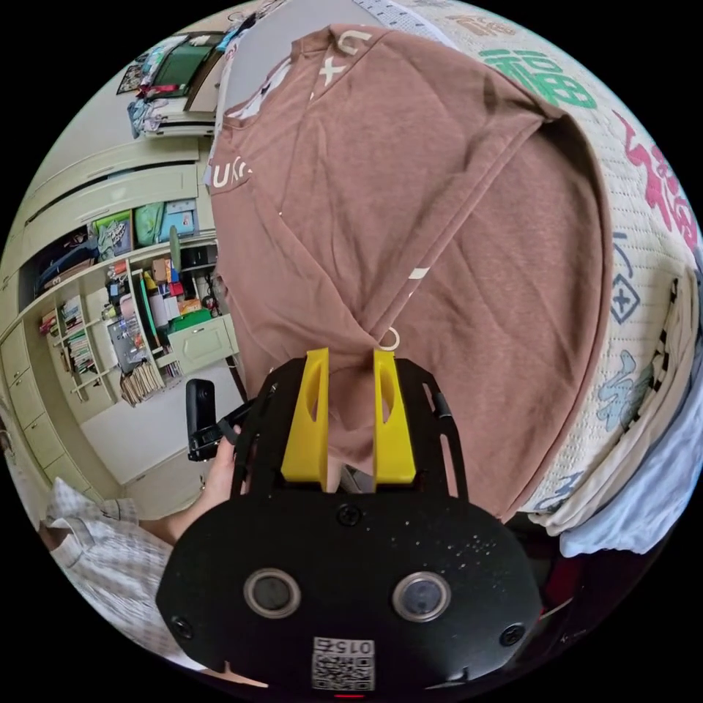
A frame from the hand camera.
1. I'm trying to figure out if pixel (352,296) or pixel (268,525) is closer to the camera. Which?
pixel (268,525)
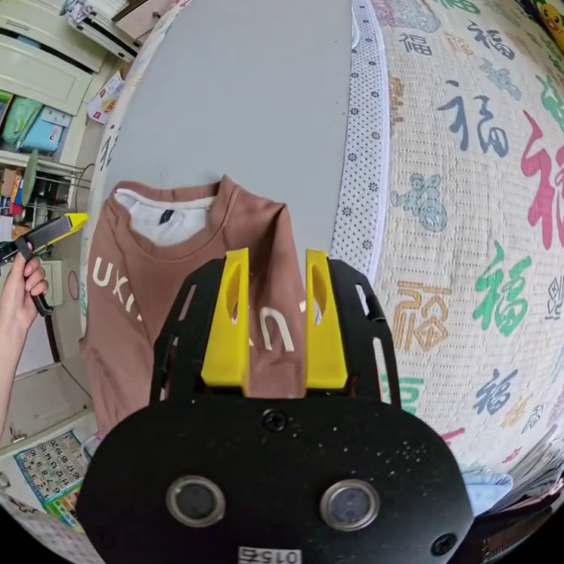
2. I'm trying to figure out if pixel (134,301) or pixel (244,235) is closer to the camera. Which?
pixel (244,235)
